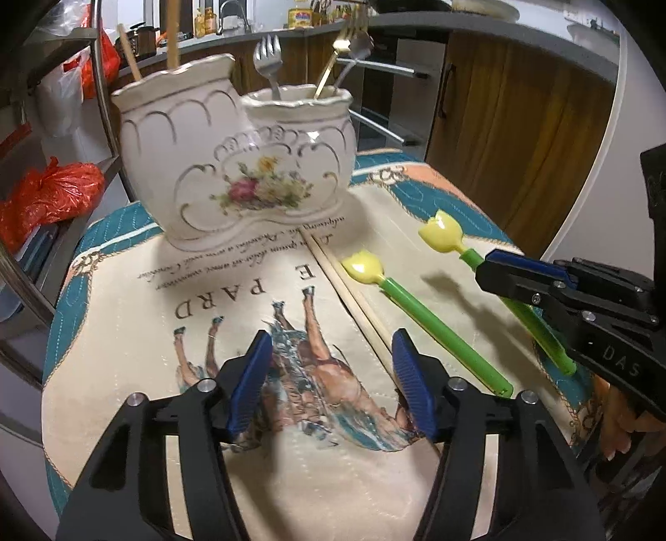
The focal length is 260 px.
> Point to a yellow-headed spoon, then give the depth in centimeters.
<441, 234>, 14.1cm
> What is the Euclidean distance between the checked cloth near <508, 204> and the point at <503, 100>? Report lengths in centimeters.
not in the image
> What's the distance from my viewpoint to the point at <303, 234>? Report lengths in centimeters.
~19.2cm
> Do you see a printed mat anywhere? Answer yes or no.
yes
